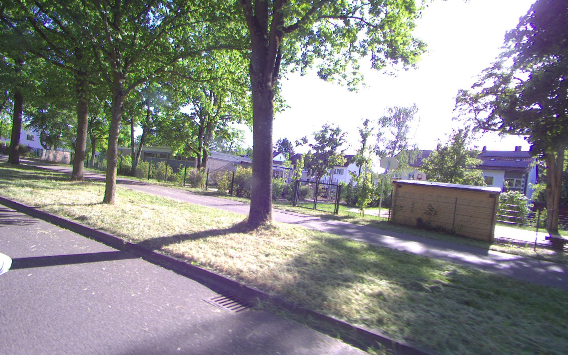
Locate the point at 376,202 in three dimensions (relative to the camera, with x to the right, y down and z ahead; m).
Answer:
(8.37, 1.51, 26.89)

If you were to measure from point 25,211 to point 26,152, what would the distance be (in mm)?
47047

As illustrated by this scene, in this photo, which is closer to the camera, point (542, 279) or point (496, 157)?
point (542, 279)

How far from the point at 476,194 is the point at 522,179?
35.6 m

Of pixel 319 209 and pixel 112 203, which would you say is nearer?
pixel 112 203

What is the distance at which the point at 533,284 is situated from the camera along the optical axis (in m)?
5.56

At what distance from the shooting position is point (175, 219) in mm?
7718

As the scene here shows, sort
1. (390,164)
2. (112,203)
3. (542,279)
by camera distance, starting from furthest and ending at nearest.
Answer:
(390,164), (112,203), (542,279)

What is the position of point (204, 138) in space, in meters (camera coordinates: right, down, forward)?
(-6.16, -3.45, 22.40)

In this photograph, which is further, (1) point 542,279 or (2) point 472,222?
(2) point 472,222

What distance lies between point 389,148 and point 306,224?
93.5 feet

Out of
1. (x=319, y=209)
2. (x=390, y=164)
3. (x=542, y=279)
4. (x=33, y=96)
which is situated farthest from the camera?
(x=33, y=96)

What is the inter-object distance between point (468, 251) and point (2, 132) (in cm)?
6356

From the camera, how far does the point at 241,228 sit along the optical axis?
709 cm

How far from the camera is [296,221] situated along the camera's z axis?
10.9m

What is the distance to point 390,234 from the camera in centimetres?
1025

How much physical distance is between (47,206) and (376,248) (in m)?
8.51

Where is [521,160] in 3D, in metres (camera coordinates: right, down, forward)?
(32.66, -3.32, 40.35)

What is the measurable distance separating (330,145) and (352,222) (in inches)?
1296

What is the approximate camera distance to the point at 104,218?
23.0 ft

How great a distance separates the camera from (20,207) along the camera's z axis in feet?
25.4

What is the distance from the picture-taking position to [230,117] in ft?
81.0

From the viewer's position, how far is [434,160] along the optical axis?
3225cm
